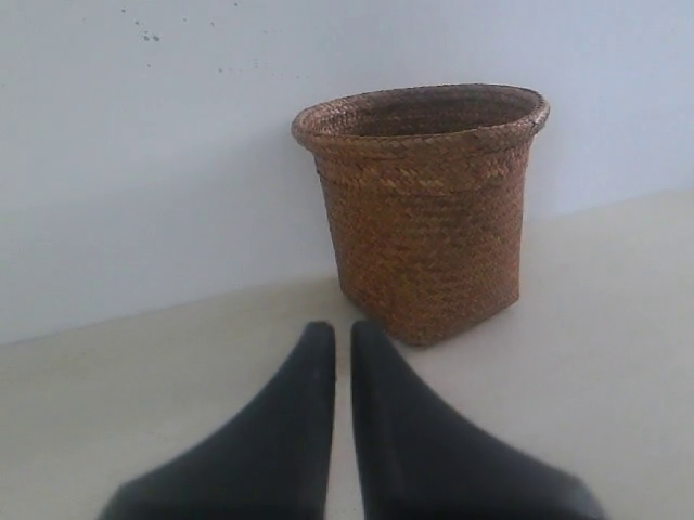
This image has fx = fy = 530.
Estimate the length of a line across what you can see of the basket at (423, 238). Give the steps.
Physical size ≈ 20.3 cm
Opposite edges: (332, 238), (525, 176)
Apparent size = √((525 − 332)² + (238 − 176)²) = 203 px
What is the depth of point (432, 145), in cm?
43.1
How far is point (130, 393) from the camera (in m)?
0.51
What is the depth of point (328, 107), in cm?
62.1
